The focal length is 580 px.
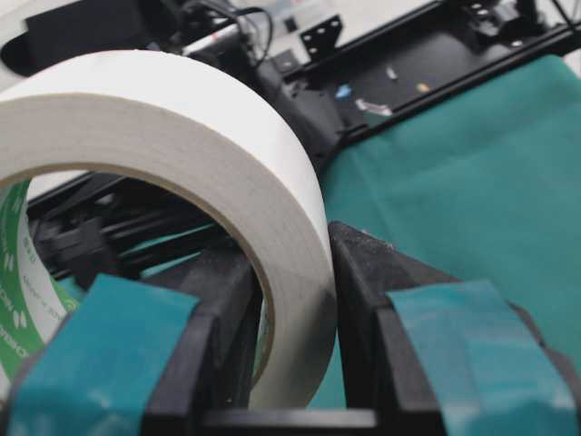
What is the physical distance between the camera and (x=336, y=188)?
0.580 meters

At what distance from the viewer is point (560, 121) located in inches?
20.55

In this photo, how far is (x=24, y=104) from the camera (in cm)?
10.8

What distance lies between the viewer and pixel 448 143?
0.562 m

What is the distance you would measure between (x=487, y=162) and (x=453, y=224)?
0.078 metres

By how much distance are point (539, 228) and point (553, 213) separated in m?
0.019

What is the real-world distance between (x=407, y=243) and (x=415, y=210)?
0.039m

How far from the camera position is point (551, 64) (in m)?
0.581

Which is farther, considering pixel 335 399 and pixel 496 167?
pixel 496 167

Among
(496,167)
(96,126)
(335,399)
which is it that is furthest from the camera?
(496,167)

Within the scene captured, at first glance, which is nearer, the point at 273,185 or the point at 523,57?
the point at 273,185

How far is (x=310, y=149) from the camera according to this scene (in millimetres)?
606

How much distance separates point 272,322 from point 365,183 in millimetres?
452

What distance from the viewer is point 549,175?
48.4 centimetres

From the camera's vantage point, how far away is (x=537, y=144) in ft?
1.685

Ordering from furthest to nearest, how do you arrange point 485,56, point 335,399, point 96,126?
point 485,56 > point 335,399 > point 96,126

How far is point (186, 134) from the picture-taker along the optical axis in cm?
11.0

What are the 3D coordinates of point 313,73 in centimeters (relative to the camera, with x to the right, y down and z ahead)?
(4.3, -18.1, 74.0)

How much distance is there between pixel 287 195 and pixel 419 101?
1.752 ft

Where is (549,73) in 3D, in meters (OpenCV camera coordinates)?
(0.269, -0.141, 0.573)

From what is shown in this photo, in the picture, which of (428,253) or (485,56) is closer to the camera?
(428,253)

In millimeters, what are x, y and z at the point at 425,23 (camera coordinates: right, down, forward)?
(184, -242, 731)

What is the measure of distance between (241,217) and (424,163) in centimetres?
46.4
